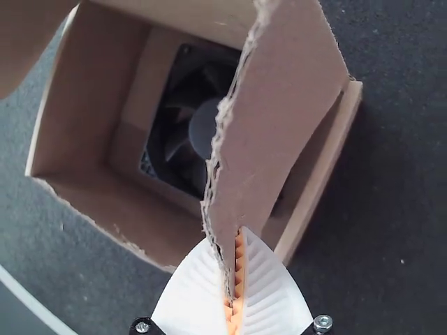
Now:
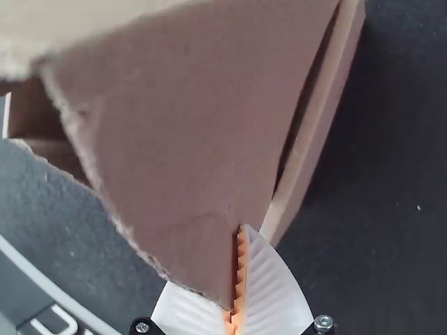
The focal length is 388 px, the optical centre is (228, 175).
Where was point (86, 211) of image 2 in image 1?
[100, 260]
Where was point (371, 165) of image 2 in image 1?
[362, 227]
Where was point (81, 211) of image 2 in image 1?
[95, 261]
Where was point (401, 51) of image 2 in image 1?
[393, 126]
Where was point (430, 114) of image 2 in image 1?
[415, 181]
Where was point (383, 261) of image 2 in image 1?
[371, 307]
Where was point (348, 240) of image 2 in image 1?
[341, 291]
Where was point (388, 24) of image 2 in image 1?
[382, 101]
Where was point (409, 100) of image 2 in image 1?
[397, 170]
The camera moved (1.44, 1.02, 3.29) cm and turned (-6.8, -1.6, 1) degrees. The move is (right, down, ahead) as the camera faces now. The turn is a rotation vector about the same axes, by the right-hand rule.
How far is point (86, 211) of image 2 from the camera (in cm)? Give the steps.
Same point in image 1: (100, 260)
Lens distortion: too large to triangulate
Depth ≈ 31.1 cm
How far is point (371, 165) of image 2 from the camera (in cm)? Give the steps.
Same point in image 1: (362, 227)
Lens distortion: too large to triangulate
Depth ≈ 21.4 cm
